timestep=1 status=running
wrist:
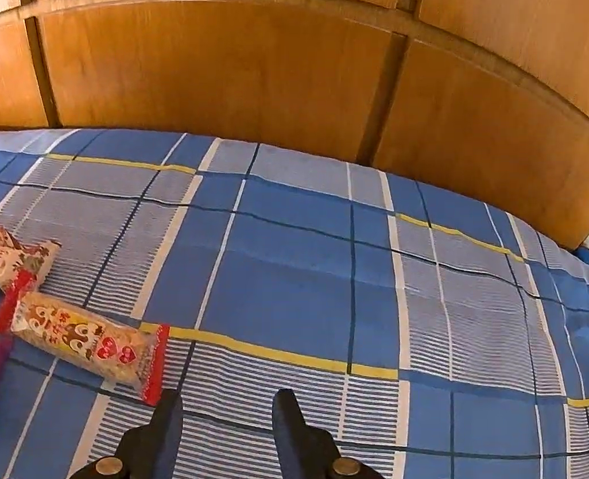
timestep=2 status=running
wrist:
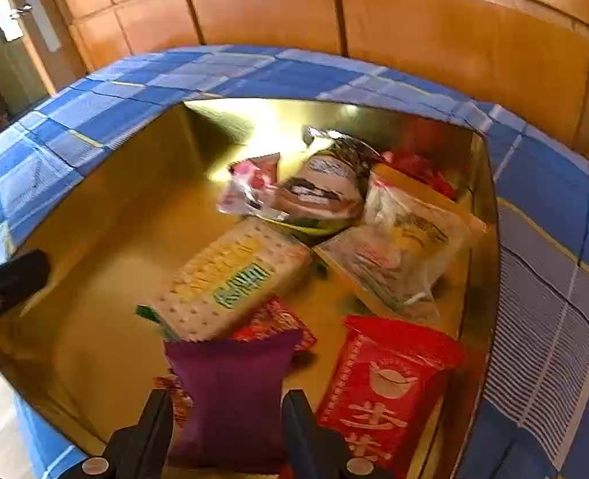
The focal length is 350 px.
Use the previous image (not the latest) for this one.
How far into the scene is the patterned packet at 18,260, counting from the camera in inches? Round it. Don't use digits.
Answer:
Seven inches.
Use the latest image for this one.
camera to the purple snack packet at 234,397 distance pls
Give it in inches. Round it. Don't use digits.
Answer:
Five inches.
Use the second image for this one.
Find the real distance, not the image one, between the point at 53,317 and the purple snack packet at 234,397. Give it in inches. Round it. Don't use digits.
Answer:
Seven inches.
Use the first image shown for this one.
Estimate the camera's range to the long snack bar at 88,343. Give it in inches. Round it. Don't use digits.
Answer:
Six inches.
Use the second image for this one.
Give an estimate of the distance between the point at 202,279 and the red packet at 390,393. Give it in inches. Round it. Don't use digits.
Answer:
Five inches.
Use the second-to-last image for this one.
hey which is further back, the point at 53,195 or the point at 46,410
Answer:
The point at 53,195.
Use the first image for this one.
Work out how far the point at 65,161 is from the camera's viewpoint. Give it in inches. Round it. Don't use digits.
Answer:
Twelve inches.
